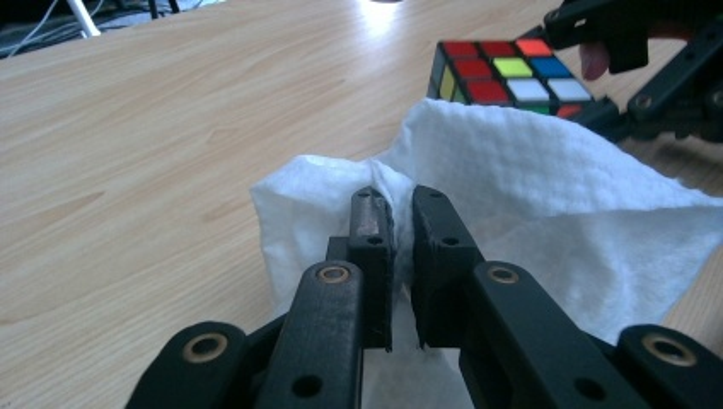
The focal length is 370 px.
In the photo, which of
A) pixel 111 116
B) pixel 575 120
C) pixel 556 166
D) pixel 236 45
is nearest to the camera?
pixel 556 166

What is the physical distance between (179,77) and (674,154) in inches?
13.72

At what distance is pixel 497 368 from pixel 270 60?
292mm

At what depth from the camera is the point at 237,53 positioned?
0.30 meters

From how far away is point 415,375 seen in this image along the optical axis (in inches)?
3.60

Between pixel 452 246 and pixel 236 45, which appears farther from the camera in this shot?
pixel 236 45

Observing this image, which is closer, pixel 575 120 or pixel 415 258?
pixel 415 258

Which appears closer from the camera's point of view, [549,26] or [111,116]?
[549,26]

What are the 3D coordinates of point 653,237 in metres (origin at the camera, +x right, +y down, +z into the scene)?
(0.075, 0.008, 0.094)

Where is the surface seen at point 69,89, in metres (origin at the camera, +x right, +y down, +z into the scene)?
(-0.213, -0.084, 0.267)

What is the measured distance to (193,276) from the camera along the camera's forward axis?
173 mm

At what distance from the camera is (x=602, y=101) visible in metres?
0.15

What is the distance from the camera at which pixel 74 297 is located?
0.17 meters

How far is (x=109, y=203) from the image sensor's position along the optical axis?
0.20 metres

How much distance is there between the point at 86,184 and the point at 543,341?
24.2 centimetres

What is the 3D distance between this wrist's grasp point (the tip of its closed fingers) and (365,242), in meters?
0.04

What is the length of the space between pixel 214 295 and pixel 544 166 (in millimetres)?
144

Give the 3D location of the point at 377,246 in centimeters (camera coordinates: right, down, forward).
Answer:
(0.3, 0.9, 7.9)

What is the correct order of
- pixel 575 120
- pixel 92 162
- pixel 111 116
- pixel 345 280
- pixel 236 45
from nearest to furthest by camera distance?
pixel 345 280 → pixel 575 120 → pixel 92 162 → pixel 111 116 → pixel 236 45

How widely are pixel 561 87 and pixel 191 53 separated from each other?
0.28 metres

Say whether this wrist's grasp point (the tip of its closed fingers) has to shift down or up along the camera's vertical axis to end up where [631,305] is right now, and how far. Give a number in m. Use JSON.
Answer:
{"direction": "down", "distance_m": 0.020}

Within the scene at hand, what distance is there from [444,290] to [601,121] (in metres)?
0.12

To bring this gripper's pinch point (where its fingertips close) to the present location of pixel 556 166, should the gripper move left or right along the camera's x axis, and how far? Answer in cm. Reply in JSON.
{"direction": "right", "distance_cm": 4.1}

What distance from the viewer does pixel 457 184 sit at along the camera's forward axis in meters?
0.11

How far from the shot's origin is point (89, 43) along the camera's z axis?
31.1 centimetres

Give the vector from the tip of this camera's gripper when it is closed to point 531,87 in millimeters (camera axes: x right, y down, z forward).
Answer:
(62, -57, 42)

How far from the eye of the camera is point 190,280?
172mm
